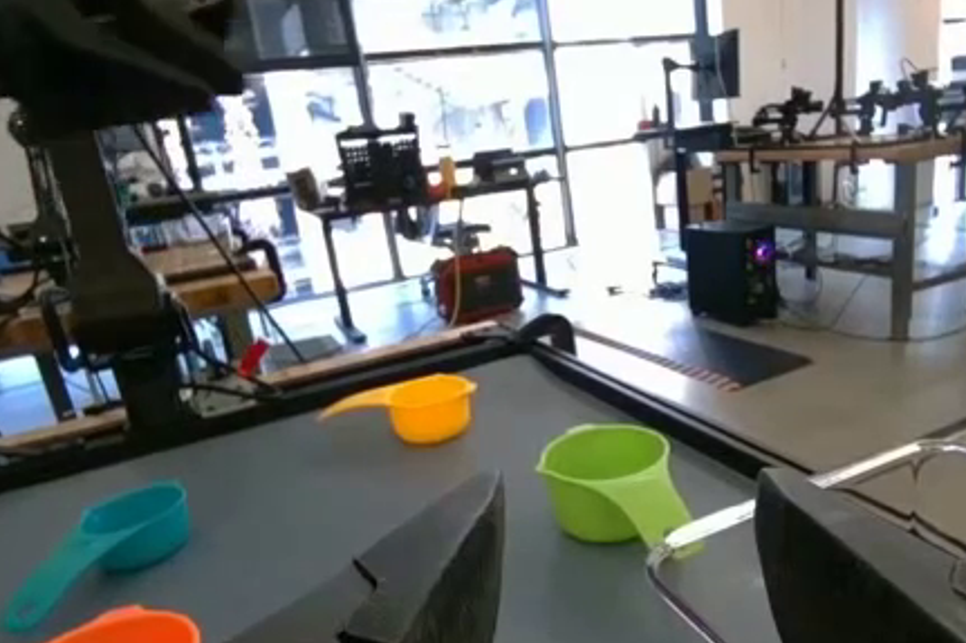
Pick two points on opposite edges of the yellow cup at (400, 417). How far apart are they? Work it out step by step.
Actual size ≈ 4.9 cm
Endpoints: (393, 386), (406, 441)
Size in pixels = sqrt((406 - 393)^2 + (441 - 386)^2) = 57 px
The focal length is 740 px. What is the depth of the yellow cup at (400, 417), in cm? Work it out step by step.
Distance = focal length * actual size / size in pixels = 740 * 4.9 / 57 = 63.6 cm
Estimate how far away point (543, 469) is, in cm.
44.0
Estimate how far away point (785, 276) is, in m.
4.406
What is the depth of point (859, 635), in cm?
7.7
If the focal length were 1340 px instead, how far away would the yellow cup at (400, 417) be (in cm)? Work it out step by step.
Distance = focal length * actual size / size in pixels = 1340 * 4.9 / 57 = 115.2 cm
